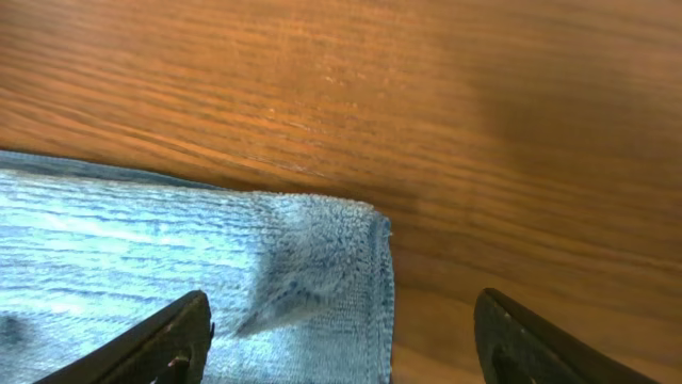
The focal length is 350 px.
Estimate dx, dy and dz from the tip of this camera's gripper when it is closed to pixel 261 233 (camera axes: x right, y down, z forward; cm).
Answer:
(-2.8, -1.9, 3.4)

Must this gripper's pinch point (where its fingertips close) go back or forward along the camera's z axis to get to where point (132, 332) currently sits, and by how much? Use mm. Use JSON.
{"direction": "back", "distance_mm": 23}

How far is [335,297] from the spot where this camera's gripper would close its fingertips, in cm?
4.2

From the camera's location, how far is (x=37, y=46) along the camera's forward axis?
0.185 m

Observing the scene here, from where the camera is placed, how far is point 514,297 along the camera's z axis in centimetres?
14.2

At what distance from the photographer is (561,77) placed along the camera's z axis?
16.6cm

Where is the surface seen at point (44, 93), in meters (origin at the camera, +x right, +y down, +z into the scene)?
(-0.152, -0.050, 0.177)

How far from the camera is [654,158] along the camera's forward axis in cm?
15.4

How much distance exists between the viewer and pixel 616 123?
0.159 meters

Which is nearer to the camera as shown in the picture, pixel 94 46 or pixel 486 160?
pixel 486 160

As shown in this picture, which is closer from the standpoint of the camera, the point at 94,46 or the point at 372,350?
the point at 372,350

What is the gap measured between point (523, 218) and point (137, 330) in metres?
0.147

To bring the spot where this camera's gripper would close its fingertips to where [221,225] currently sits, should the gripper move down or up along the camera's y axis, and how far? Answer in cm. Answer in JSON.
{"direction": "up", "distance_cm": 2.2}

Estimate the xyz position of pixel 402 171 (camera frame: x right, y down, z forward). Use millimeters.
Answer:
(29, -9, 158)

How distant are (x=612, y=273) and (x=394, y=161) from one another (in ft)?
0.334

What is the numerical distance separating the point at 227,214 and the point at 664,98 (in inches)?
8.02

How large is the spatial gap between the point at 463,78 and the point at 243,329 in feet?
0.492

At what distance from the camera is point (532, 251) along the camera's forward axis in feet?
0.480

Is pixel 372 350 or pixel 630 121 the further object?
pixel 630 121

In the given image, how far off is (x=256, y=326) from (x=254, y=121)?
3.68 inches

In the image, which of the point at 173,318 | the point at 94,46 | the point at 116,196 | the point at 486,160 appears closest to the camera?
the point at 173,318

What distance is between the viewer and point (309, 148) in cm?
16.3

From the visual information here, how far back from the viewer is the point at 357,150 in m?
0.161

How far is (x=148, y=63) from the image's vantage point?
179 millimetres

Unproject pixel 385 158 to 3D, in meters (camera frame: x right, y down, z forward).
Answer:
(0.022, -0.015, 0.160)

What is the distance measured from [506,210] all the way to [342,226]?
7.4cm

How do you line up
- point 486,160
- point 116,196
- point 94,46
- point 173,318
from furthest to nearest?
point 94,46 > point 486,160 > point 116,196 > point 173,318
